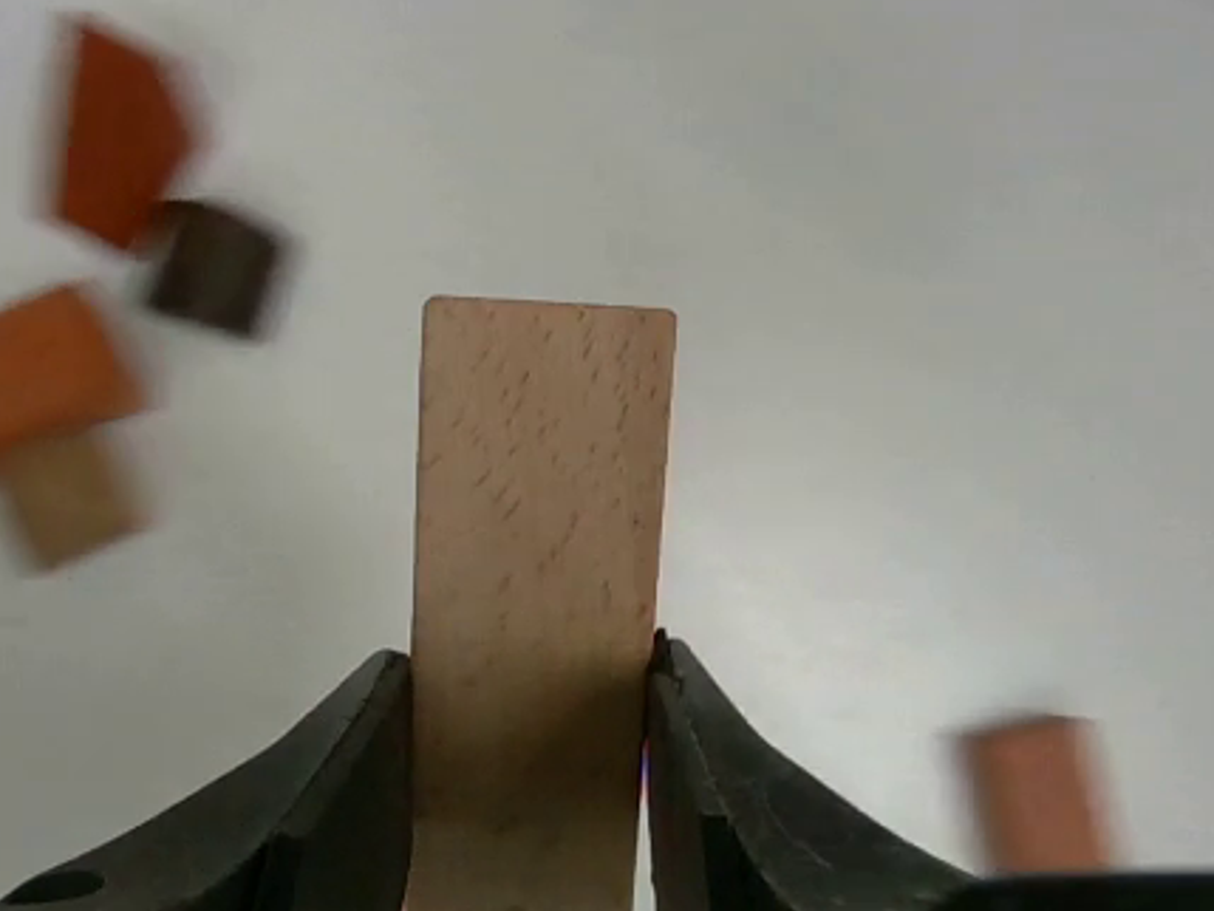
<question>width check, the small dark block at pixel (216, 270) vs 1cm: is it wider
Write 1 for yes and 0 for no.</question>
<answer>1</answer>
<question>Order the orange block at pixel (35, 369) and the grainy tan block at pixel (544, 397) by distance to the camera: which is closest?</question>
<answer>the grainy tan block</answer>
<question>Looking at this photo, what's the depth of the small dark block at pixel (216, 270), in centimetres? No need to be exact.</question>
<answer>29cm</answer>
